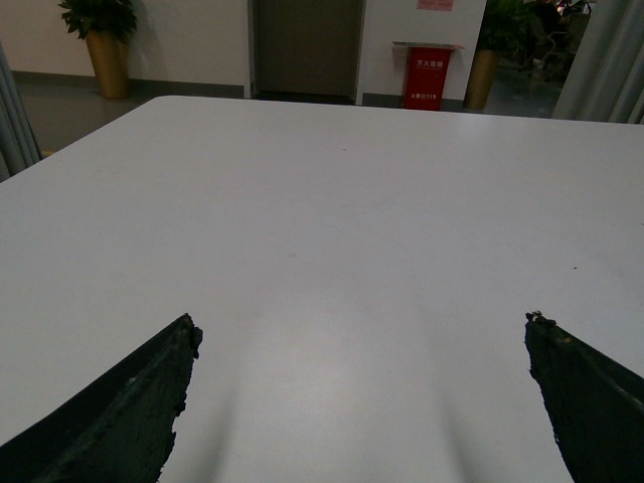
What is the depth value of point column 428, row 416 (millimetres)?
176 millimetres
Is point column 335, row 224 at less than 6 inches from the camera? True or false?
false
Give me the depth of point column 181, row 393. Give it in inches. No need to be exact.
4 inches
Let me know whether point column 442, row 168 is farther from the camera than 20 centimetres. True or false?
true
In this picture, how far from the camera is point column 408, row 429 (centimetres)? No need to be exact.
17 centimetres
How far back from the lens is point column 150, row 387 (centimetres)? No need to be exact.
8 centimetres
